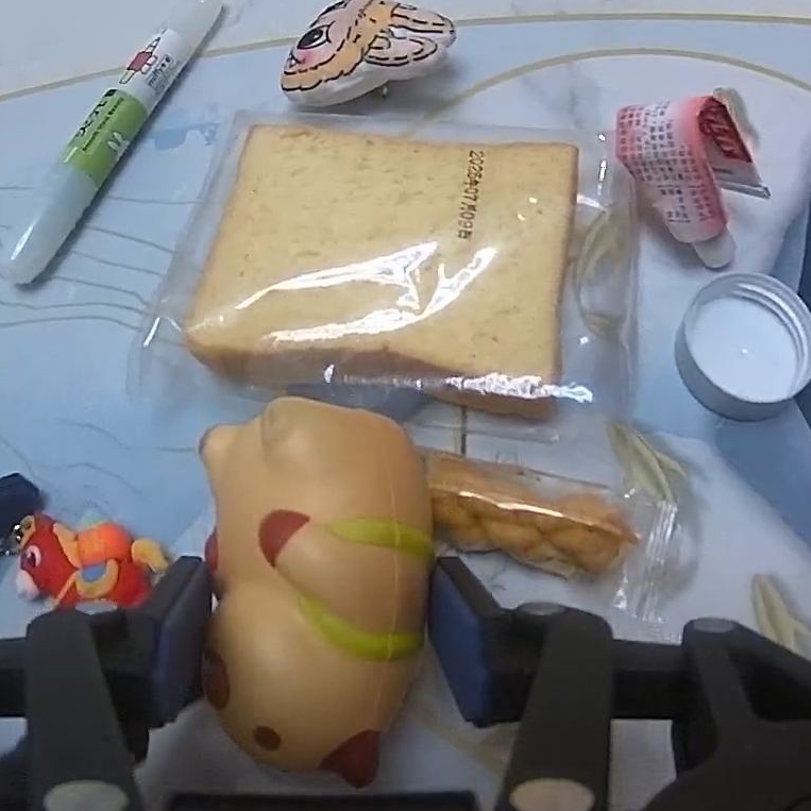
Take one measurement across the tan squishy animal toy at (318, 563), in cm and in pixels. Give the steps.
True size ≈ 6.7 cm
Endpoints: (314, 401), (324, 773)
Size in pixels = √((324 - 314)² + (773 - 401)²) = 372 px
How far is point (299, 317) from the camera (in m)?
0.209
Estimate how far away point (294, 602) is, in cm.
12.6
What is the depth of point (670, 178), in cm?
19.6
